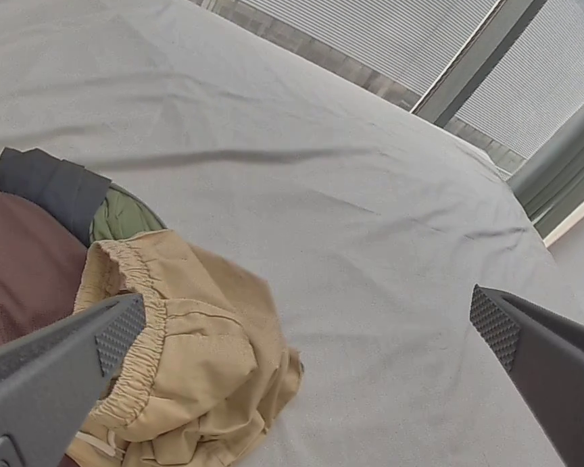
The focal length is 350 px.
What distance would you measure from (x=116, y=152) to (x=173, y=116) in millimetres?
152

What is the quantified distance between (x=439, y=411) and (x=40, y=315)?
0.549 m

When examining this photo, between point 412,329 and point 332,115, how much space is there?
61.4 centimetres

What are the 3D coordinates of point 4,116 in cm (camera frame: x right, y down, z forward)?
(-41.5, -13.6, 39.9)

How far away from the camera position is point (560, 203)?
1.818 meters

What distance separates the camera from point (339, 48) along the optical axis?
1.255 meters

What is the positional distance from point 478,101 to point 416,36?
0.433 metres

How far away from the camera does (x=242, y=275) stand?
440 millimetres

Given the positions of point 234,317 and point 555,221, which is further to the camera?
point 555,221

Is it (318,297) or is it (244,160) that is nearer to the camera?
(318,297)

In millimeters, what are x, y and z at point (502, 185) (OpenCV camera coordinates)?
(944, -168, 1433)

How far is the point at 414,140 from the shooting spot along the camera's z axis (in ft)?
3.848

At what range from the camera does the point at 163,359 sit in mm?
274

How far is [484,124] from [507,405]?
1323 mm

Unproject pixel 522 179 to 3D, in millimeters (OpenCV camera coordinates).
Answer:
(1250, -225, 1694)

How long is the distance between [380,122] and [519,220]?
69.5 cm

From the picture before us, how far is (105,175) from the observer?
0.459 meters

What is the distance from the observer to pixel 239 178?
60.6 cm

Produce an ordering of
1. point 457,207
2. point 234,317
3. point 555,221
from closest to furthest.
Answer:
point 234,317 → point 457,207 → point 555,221

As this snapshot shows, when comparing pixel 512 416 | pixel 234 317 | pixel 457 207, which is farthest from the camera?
pixel 457 207

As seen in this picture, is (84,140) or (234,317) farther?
(84,140)

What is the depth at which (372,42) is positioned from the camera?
124.3cm

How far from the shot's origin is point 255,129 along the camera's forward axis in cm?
71.4
